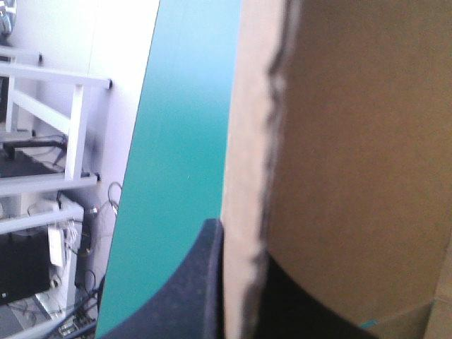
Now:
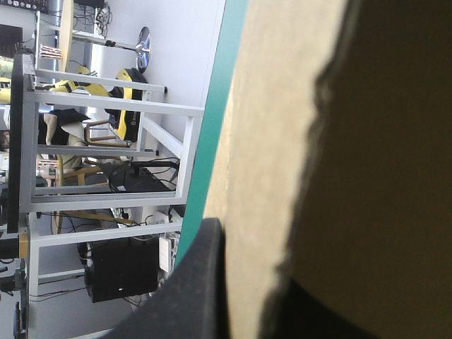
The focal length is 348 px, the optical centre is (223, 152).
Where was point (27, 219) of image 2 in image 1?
out of view
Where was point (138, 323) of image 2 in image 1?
on the gripper
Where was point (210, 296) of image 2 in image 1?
on the gripper
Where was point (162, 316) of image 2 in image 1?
on the gripper
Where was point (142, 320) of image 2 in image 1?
on the gripper
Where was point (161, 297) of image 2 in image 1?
on the gripper
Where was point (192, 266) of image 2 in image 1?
on the gripper
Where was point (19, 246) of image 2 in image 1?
out of view
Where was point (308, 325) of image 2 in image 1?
on the gripper
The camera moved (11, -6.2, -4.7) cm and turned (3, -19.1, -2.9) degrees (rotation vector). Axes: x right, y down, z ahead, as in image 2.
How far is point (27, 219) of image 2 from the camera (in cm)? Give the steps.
Same point in image 1: out of view, so can't triangulate
Depth by eye ≈ 190.6 cm
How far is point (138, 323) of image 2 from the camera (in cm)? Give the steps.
Same point in image 1: it moves with the camera, so can't triangulate
Depth by eye ≈ 6.3 cm
